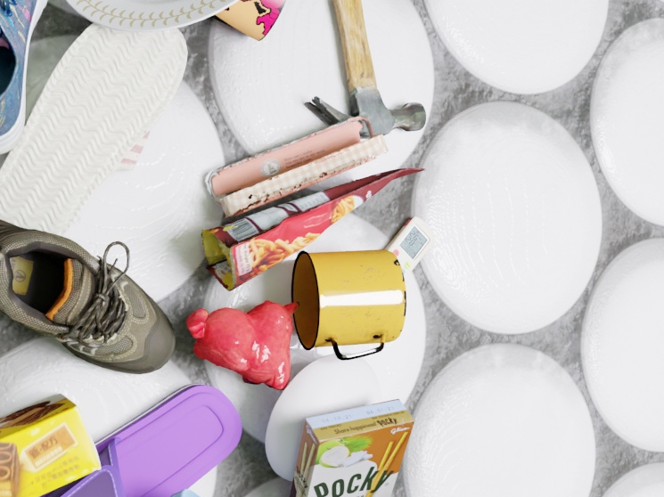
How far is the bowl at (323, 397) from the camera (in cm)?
83.7
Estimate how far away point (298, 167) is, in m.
0.81
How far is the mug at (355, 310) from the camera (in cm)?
82.6
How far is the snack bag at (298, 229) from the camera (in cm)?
81.1
